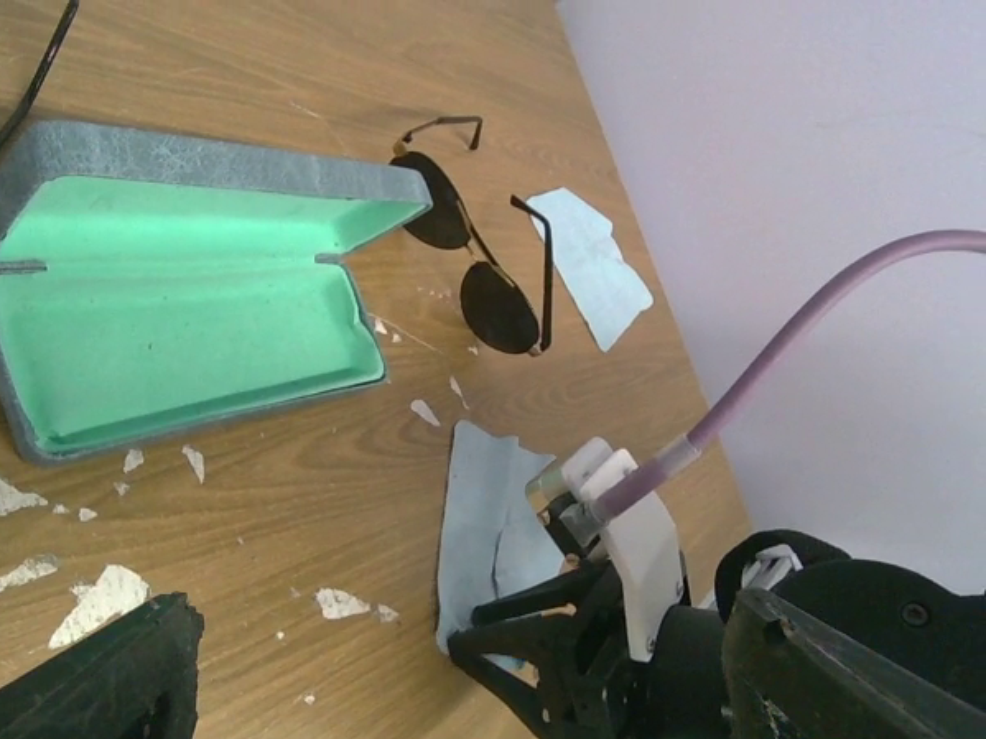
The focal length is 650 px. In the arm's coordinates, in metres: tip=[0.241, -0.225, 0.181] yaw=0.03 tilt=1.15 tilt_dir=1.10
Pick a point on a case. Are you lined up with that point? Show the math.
Case: pixel (168, 292)
Where the gripper would land if lowered vertically: (68, 692)
Offset right in the picture ≈ -0.001 m
Offset up in the picture ≈ 0.149 m
Picture right, in the arm's axes = (cos(yaw), sin(yaw)) = (cos(0.03), sin(0.03)) = (1.000, 0.030)
Picture up, in the arm's axes = (-sin(yaw), cos(yaw)) = (-0.030, 1.000)
Move = offset right × picture right + offset up × picture up = -0.001 × (1.000, 0.030) + 0.149 × (-0.030, 1.000) = (-0.005, 0.149) m
New position = tip + move = (0.241, -0.225) + (-0.005, 0.149) = (0.236, -0.076) m
Length of the move = √((-0.005)² + 0.149²) = 0.149 m
Lined up (within 0.02 m)? 0.149 ≥ 0.02, so no
